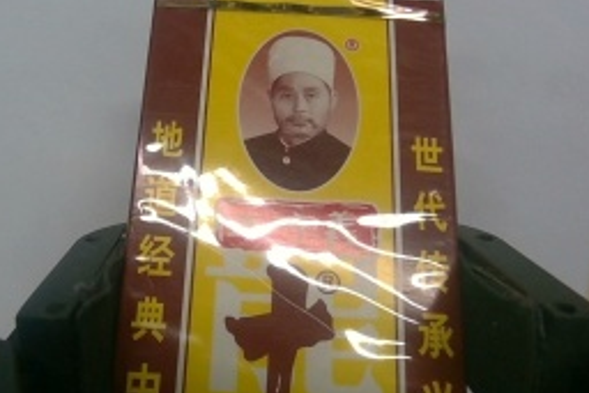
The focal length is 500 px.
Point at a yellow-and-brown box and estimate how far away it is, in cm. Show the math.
Pixel: (291, 387)
Endpoints: (129, 244), (454, 244)
Size in pixels = 454 − 129 = 325 px
Physical size ≈ 5.7 cm
Distance = focal length × physical size ÷ size in pixels = 500 × 5.7 ÷ 325 = 8.8 cm
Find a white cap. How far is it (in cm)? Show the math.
Pixel: (302, 54)
Endpoints: (270, 57), (335, 64)
Size in pixels = √((335 − 270)² + (64 − 57)²) = 65 px
Physical size ≈ 1.2 cm
Distance = focal length × physical size ÷ size in pixels = 500 × 1.2 ÷ 65 = 9.2 cm
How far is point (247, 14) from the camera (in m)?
0.099
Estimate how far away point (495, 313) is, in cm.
7.7
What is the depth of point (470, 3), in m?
0.176
